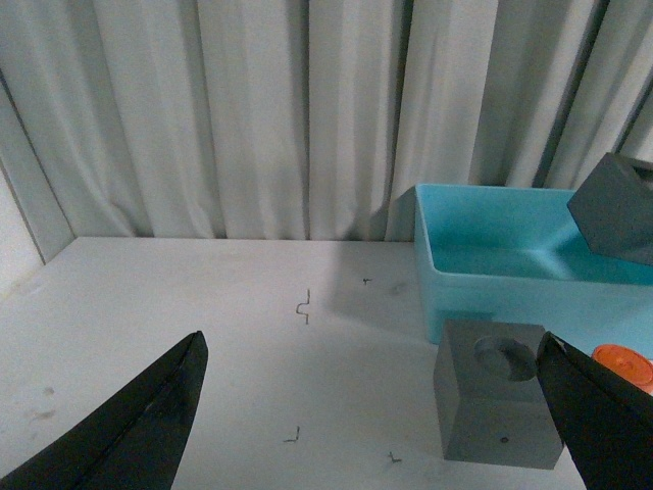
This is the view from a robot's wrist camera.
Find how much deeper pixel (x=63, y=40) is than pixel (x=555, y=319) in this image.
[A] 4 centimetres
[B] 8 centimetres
B
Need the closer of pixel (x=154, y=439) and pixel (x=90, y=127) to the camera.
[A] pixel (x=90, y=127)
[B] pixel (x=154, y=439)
B
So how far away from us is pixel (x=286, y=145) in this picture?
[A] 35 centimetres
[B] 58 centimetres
B
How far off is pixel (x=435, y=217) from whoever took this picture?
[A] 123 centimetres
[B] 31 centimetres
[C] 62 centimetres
C
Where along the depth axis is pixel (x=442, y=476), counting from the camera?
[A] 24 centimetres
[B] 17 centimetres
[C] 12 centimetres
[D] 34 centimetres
D
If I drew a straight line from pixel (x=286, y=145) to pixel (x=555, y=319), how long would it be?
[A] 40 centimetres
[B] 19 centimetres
A
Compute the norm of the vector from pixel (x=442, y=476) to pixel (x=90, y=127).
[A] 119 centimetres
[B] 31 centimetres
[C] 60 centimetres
C
